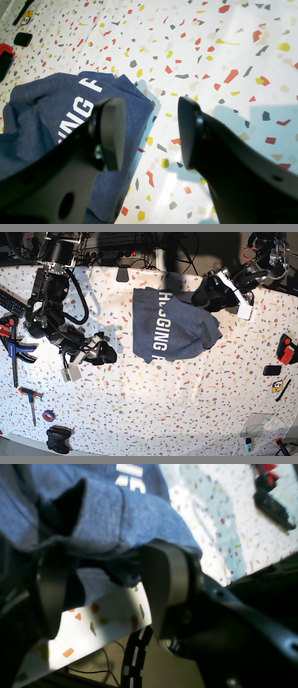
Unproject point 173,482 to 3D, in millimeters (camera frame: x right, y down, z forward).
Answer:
(34, -137, 339)

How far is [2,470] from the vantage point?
0.354ft

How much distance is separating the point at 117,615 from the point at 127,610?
0.013 m

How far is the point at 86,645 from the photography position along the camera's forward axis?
0.189m

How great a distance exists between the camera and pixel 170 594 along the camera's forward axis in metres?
0.085

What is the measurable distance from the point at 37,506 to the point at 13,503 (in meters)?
0.013

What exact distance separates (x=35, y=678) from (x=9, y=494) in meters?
0.128

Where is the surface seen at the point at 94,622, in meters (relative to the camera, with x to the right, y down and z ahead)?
(-0.049, 0.042, 0.198)

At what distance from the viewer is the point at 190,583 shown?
0.086 m

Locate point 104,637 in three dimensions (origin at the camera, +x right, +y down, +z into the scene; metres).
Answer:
(-0.041, 0.056, 0.203)

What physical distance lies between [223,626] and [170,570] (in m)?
0.025

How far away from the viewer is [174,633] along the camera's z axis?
0.092 meters

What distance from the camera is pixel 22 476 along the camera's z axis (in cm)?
11.3

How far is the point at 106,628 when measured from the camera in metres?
0.206

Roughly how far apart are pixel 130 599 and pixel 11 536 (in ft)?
0.461

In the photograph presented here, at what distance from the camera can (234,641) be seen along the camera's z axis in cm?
7.3

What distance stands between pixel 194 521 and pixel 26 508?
27.2cm

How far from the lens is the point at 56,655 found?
0.553 ft
